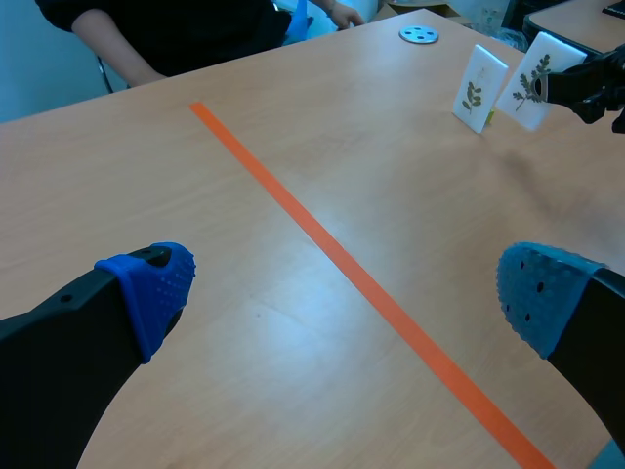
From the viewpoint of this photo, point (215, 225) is 41cm away.
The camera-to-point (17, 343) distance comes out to 6cm.
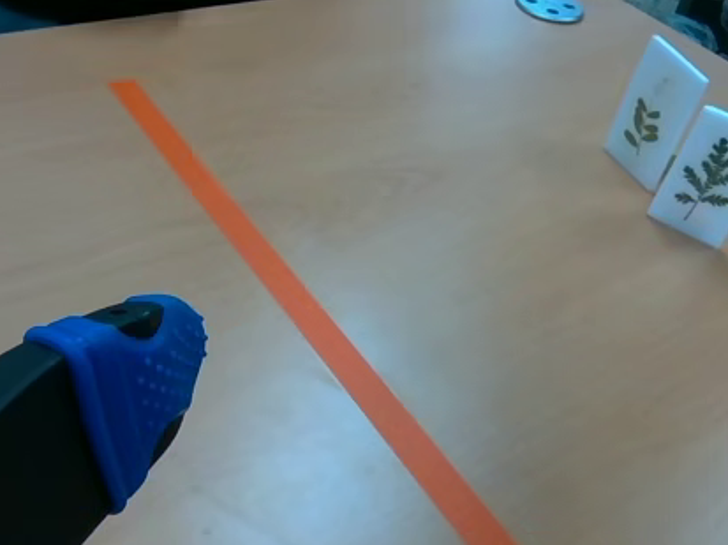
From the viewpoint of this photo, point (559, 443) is 34cm away.
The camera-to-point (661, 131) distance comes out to 50cm.
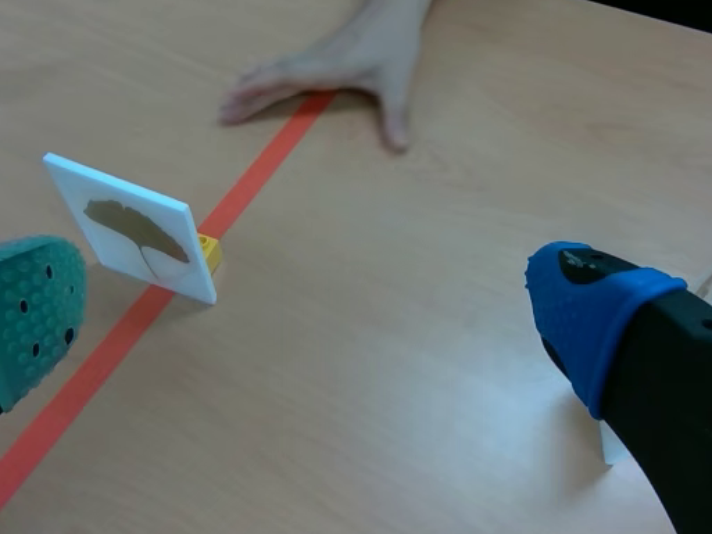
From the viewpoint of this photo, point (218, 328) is 37cm away.
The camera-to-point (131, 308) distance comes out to 37cm.
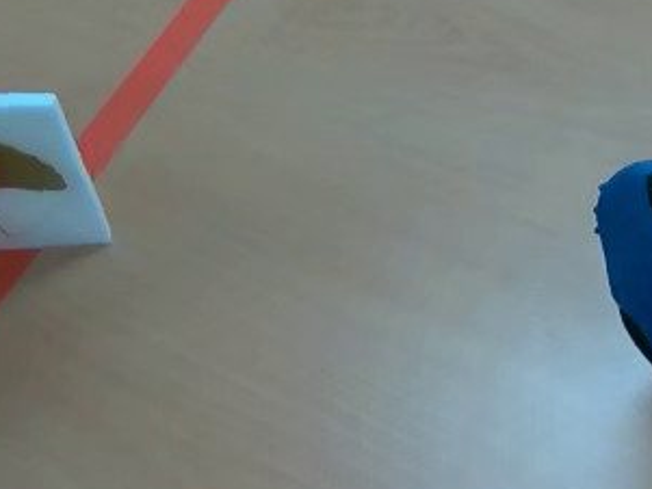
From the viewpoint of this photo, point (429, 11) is 45cm away.
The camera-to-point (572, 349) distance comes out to 36cm.
